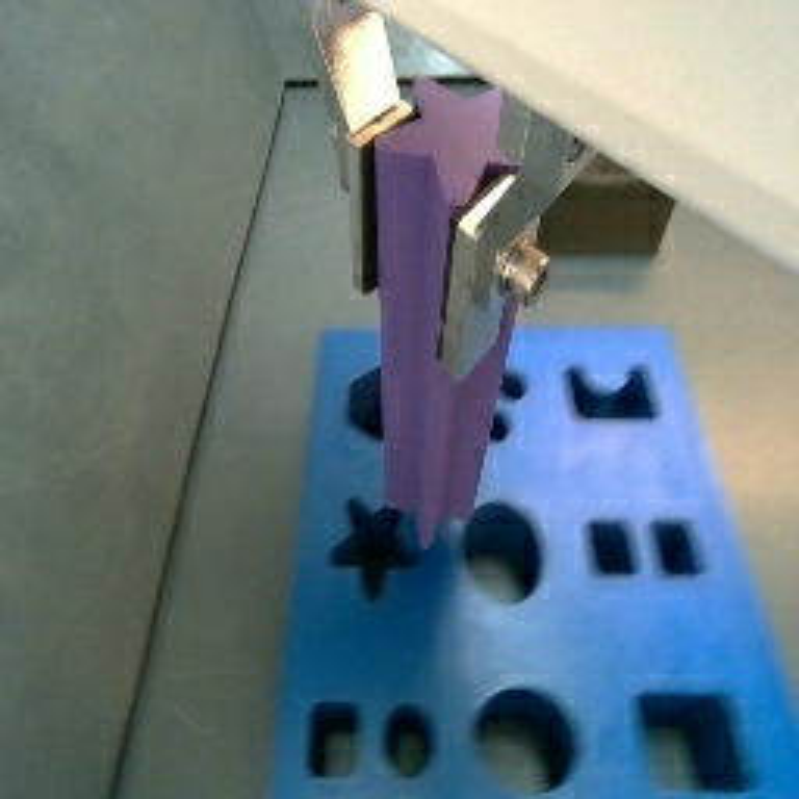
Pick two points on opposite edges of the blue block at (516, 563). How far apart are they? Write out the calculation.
True size ≈ 22.8 cm
Edge pixels: (298, 563), (744, 563)
Size in pixels = 744 - 298 = 446 px
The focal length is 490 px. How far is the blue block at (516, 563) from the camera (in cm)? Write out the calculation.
Depth = focal length · true size / size in pixels = 490 · 22.8 / 446 = 25.0 cm
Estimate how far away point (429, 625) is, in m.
0.237
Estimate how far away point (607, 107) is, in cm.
7.0
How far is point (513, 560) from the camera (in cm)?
29.0
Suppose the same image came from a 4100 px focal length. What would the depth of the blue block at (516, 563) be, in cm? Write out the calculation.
Depth = focal length · true size / size in pixels = 4100 · 22.8 / 446 = 209.6 cm
